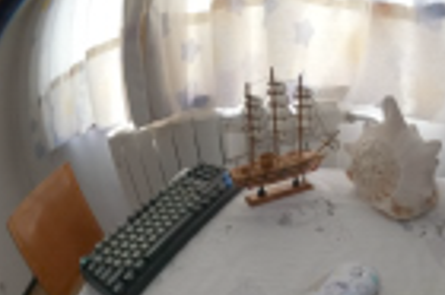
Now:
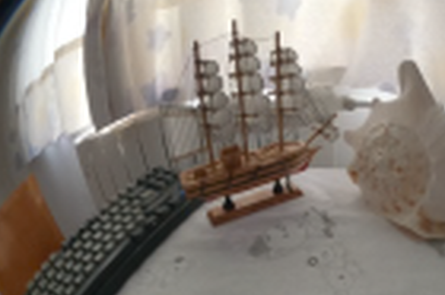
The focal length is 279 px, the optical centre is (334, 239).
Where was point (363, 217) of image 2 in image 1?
[355, 204]
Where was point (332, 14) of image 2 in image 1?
[338, 42]
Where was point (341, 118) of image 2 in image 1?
[343, 132]
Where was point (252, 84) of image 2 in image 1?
[283, 113]
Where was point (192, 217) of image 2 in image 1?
[234, 200]
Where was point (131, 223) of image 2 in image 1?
[190, 202]
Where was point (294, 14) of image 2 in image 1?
[308, 42]
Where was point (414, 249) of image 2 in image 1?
[387, 225]
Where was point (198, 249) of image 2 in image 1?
[241, 221]
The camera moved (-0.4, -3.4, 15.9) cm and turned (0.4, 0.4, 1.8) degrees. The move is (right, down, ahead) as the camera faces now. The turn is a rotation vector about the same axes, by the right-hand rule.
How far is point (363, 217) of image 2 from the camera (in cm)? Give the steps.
In image 1: (355, 204)
Lens distortion: small
Without the rotation = (355, 204) rotated by (-0.4, -0.4, -1.8) degrees = (352, 205)
Disparity in y = 205 - 217 = -12 px
Pixels from centre = 205 - 239 = -34 px
Depth = (focal length * move down - pixels from centre * move ahead) / disparity = (279 * (-3.4) - (-34) * 15.9) / (-12) = (-948.6 - (-540.6)) / (-12) = -408 / (-12) = 34.0 cm
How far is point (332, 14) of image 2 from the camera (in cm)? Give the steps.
In image 1: (338, 42)
Lens distortion: too large to triangulate
Depth by eye: about 46.2 cm
